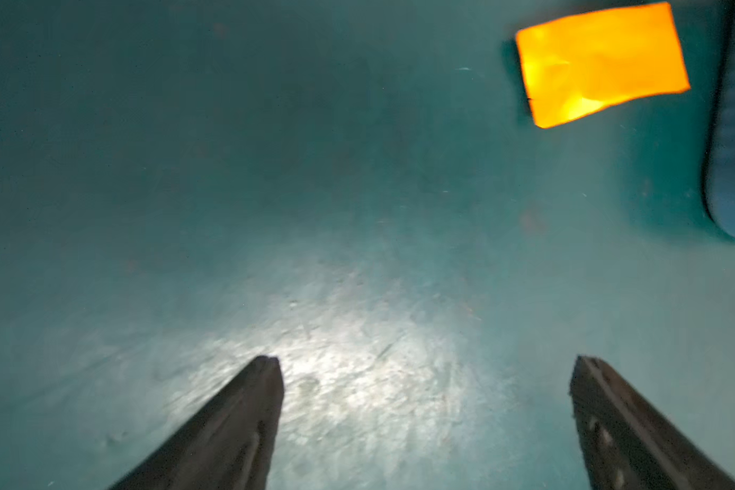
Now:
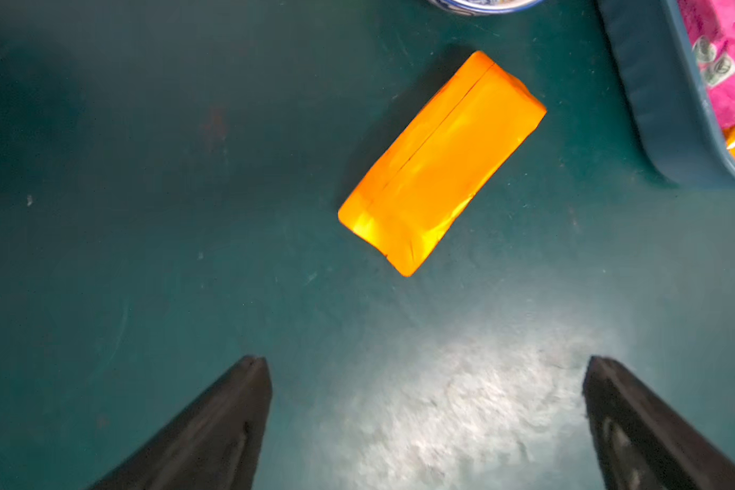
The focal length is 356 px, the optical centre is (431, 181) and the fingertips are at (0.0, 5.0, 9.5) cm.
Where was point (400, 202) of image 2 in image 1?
[572, 62]
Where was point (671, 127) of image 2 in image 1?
out of view
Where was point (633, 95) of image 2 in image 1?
[722, 131]
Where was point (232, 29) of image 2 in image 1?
out of view
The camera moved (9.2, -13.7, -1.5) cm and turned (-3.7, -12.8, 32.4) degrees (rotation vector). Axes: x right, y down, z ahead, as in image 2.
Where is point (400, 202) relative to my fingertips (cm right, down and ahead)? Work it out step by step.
Same point in image 1: (572, 62)
Lens distortion: small
Without the rotation = (572, 62) rotated by (3.7, 12.8, -32.4) degrees = (567, -65)
Disparity in y = -65 − 202 = -267 px
Pixels from centre = -65 − 181 = -246 px
Depth = (focal length × move down − pixels from centre × move ahead) / disparity = (356 × (-13.7) − (-246) × (-1.5)) / (-267) = (-4877.2 − 369) / (-267) = -5246.2 / (-267) = 19.6 cm
Right of the camera = (x − centre x) × depth / focal length = (400 − 431) × 19.6 / 356 = -1.7 cm
Down from the camera = (y − centre y) × depth / focal length = (202 − 181) × 19.6 / 356 = 1.2 cm
Offset = (right, down, depth) − fingertips = (-1.7, 1.2, 19.6) − (0.0, 5.0, 9.5) = (-1.7, -3.8, 10.1) cm
Would closing now pinch that exact spot? no
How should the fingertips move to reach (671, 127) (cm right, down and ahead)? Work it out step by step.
Same point in image 1: out of view, so can't triangulate
Estimated depth ≈ 21.2 cm
Right of the camera ≈ 14.3 cm
Down from the camera ≈ -3.0 cm
Offset = (right, down, depth) − fingertips = (14.3, -3.0, 21.2) − (0.0, 5.0, 9.5) = (14.3, -8.0, 11.7) cm
Would closing now pinch that exact spot? no
